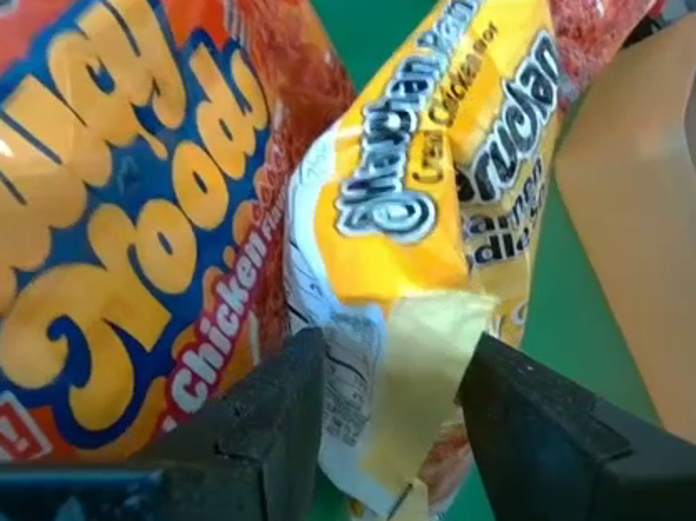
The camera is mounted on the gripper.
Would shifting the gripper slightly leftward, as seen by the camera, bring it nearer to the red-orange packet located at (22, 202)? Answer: yes
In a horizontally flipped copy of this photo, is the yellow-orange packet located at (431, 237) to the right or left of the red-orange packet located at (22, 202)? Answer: left
